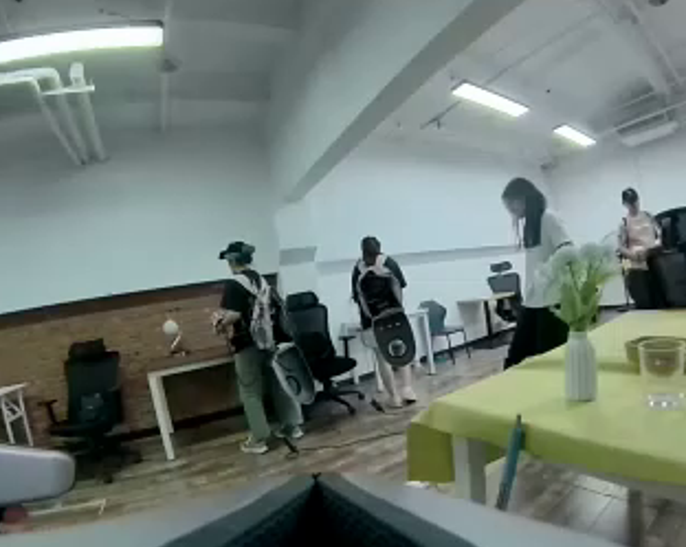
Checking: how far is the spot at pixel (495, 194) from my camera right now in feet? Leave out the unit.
17
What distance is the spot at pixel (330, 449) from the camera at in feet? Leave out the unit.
7
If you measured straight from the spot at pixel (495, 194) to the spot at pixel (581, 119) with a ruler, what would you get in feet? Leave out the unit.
7
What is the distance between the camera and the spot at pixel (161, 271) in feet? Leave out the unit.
10
